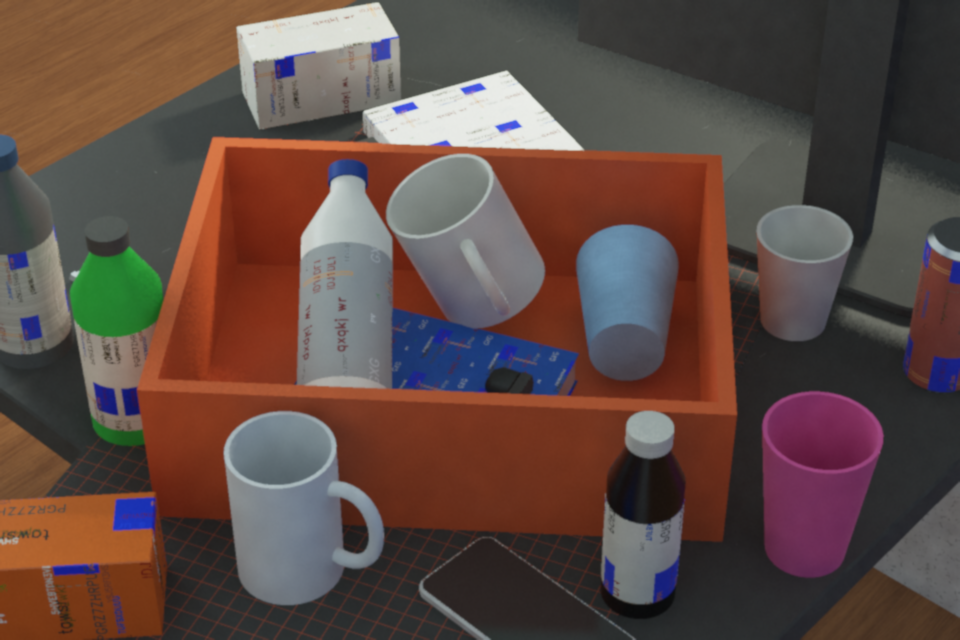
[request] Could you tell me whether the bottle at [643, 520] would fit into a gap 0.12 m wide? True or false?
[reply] True
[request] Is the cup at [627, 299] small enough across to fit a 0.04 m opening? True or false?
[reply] False
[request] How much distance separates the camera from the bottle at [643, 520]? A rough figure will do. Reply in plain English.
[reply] That's 1.2 m.
